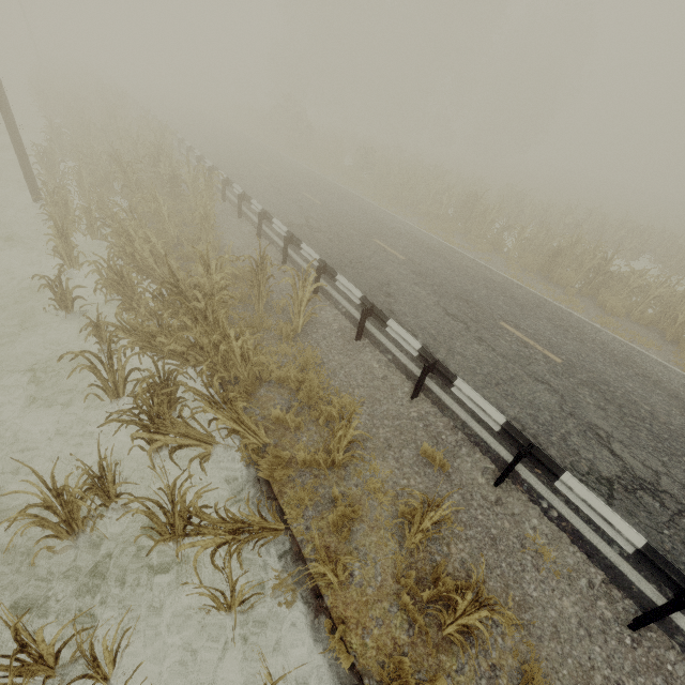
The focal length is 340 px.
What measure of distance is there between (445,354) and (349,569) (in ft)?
16.6

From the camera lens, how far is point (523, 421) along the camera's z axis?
6.41 m

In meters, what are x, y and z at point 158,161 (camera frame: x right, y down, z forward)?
(-6.95, -6.87, 12.98)

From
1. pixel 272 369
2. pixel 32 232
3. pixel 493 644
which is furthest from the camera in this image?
pixel 32 232

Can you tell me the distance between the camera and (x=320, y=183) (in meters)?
19.0

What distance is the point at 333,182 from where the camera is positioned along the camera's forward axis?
2016cm

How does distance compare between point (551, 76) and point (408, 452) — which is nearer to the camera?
point (408, 452)

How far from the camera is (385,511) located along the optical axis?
15.6ft

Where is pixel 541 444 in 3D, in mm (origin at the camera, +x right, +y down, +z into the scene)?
(3487, 1795, 6016)

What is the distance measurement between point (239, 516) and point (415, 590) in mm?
2553

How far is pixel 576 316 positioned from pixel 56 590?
13314 mm

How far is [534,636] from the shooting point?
12.8 ft

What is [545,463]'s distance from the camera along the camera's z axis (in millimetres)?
4871

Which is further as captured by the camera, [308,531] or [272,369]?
[272,369]

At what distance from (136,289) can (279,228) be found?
4.88 m

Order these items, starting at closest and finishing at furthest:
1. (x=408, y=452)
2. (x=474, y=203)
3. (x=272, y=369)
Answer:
(x=408, y=452), (x=272, y=369), (x=474, y=203)

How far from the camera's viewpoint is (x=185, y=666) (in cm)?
377

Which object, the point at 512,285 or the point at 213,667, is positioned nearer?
the point at 213,667
